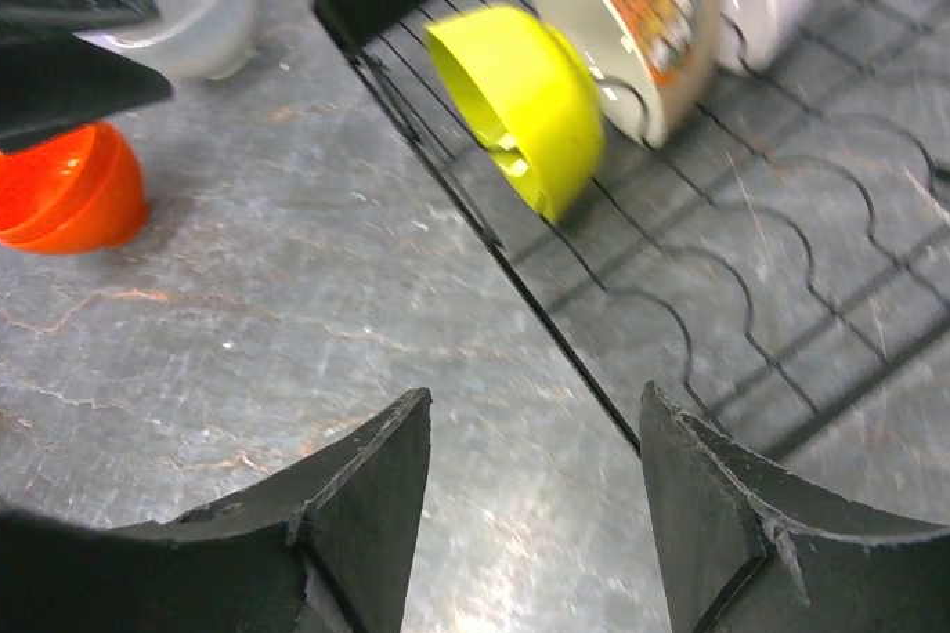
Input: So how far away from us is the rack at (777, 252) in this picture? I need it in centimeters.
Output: 30.4 centimeters
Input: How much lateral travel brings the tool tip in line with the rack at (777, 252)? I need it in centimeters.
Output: 12.3 centimeters right
